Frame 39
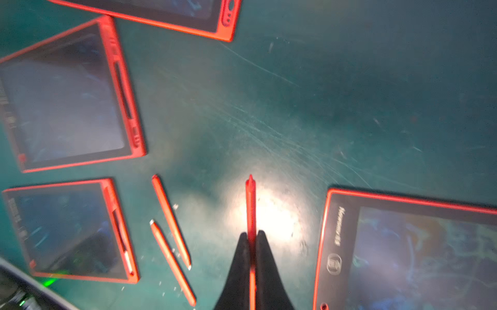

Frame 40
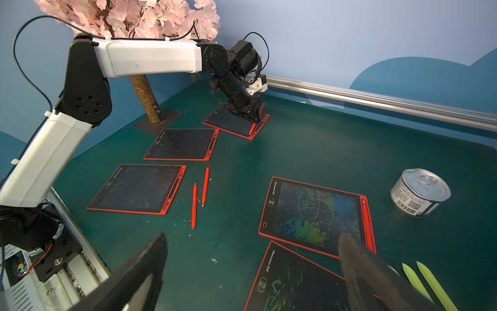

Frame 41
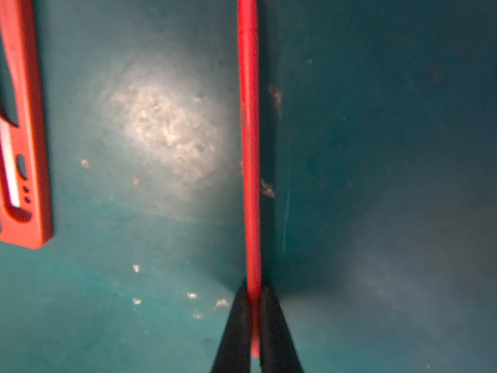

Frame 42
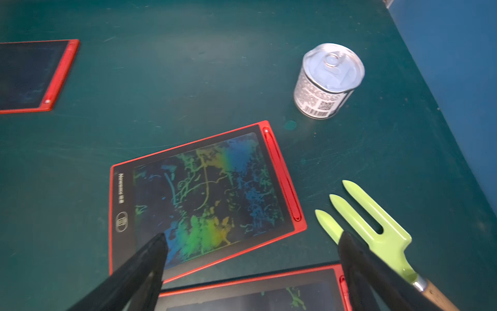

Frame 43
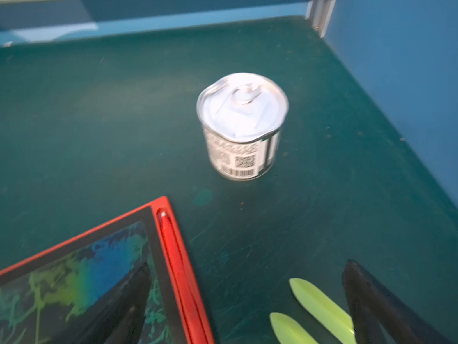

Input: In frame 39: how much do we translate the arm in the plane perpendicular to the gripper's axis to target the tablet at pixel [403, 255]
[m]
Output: right 0.139 and down 0.067
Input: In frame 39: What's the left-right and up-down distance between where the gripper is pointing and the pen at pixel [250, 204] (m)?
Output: right 0.000 and up 0.026
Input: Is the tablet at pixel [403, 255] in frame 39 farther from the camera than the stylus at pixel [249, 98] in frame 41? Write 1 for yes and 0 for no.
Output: 1
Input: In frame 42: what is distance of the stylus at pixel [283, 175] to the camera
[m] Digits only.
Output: 0.239
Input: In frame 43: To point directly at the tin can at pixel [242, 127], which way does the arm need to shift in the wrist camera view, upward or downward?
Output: up
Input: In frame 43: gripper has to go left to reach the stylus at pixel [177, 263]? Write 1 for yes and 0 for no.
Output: 1
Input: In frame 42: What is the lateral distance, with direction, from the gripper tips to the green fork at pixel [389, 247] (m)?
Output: right 0.163
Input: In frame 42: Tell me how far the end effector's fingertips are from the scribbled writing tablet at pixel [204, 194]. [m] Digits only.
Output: 0.146
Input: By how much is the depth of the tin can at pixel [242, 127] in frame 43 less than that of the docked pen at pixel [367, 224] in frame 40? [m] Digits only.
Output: 0.210
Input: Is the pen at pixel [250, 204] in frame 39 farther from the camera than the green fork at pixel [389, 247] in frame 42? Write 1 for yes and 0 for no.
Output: 0
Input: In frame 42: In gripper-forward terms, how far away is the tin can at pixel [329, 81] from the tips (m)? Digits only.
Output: 0.173
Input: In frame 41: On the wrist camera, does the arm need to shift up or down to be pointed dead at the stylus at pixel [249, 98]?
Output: up
